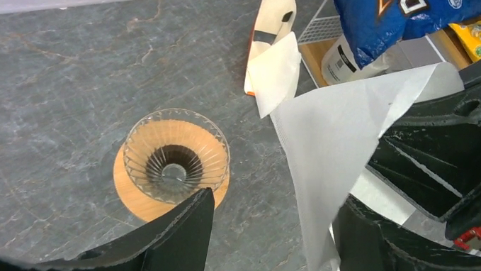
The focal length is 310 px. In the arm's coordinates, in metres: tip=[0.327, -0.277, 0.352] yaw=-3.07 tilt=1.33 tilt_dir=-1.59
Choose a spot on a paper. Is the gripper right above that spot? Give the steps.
Paper: at (273, 69)
Spot straight below the gripper: (189, 264)
Error right in the picture ≈ 0.104 m
Error up in the picture ≈ 0.328 m
Picture right, in the arm's axes = (cos(yaw), sin(yaw)) = (cos(-3.07), sin(-3.07)) = (-0.997, -0.072)
Picture up, in the arm's axes = (-sin(yaw), cos(yaw)) = (0.072, -0.997)
Move = error right × picture right + error up × picture up = 0.104 × (-0.997, -0.072) + 0.328 × (0.072, -0.997) = (-0.080, -0.335) m
New position = tip + move = (0.327, -0.277) + (-0.080, -0.335) = (0.247, -0.612) m
Distance to move = √((-0.080)² + (-0.335)²) = 0.344 m
Lined up (within 0.02 m)? 0.344 ≥ 0.02, so no
